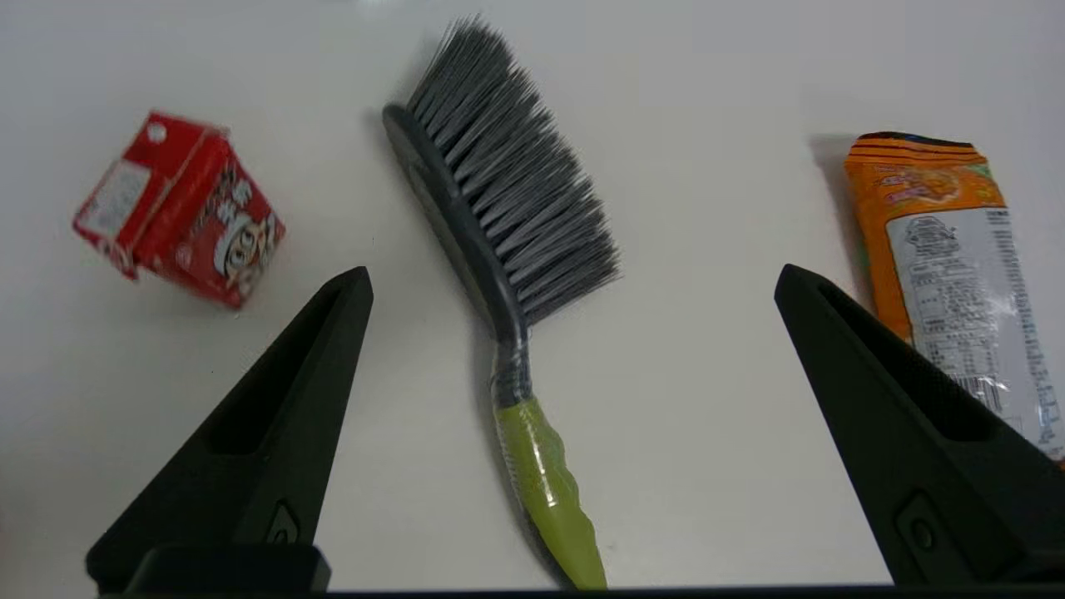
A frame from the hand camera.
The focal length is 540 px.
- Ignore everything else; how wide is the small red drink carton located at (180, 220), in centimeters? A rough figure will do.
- About 5 cm.
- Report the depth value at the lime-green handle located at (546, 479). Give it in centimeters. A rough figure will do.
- About 25 cm.
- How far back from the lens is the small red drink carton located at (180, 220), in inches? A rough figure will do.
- About 7 in.
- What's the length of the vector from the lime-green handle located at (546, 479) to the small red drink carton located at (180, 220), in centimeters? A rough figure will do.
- About 18 cm.
